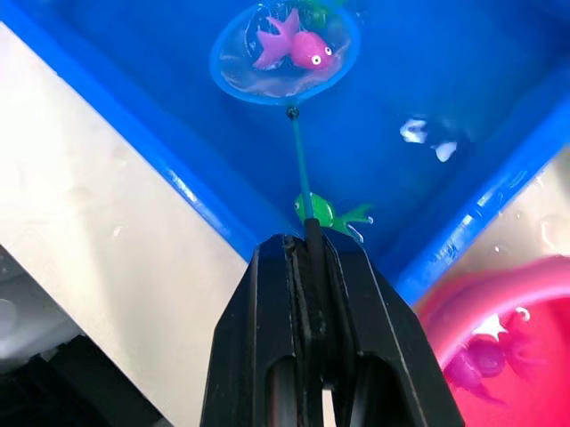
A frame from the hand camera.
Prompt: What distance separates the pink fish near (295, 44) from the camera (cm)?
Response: 16.9 cm

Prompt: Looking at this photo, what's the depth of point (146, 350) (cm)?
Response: 20.5 cm

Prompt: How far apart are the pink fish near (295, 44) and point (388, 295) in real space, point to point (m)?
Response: 0.144 m

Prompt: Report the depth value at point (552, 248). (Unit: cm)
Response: 18.0 cm

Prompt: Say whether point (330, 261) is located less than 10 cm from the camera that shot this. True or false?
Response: true

